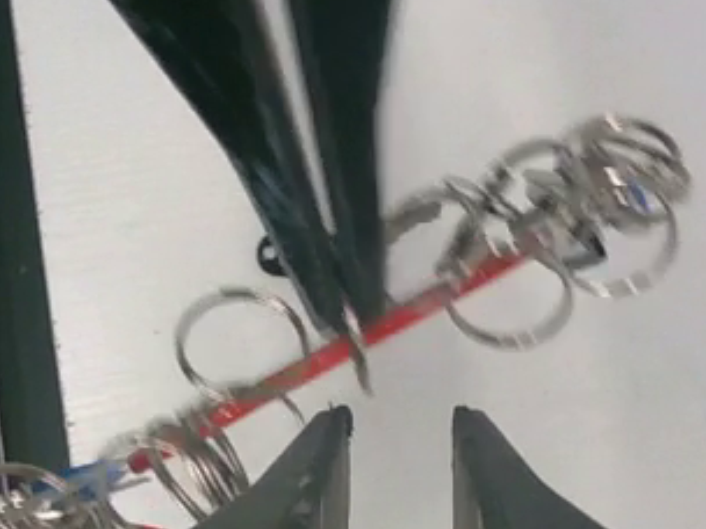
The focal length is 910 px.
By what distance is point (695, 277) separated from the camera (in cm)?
43.2

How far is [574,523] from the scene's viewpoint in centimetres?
9.4

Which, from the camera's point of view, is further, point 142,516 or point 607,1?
point 607,1

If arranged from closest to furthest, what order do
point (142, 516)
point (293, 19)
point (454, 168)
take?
point (293, 19), point (142, 516), point (454, 168)

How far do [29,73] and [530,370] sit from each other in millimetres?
281

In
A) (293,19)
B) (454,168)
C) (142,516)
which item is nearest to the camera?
(293,19)

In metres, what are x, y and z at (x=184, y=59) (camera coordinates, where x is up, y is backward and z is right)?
(0.025, -0.115, -0.021)

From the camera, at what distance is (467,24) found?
17.92 inches

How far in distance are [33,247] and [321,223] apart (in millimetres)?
336

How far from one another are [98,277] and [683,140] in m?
0.292

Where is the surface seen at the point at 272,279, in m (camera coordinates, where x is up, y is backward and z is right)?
(-0.008, -0.434, -0.037)

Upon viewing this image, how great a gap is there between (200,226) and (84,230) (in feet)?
0.180

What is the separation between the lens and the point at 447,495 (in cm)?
41.5

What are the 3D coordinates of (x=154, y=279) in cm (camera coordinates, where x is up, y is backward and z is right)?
(-0.8, -43.5, -9.3)

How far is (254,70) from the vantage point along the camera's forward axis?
117mm

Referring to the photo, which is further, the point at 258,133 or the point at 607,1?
the point at 607,1

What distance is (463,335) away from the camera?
16.86 inches

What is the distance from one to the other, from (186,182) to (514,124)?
16.1cm

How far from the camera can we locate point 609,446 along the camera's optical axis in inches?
16.48

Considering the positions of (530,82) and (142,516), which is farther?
(530,82)

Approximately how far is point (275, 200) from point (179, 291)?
1.022ft

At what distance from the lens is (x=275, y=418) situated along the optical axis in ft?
1.389

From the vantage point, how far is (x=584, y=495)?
1.361 ft
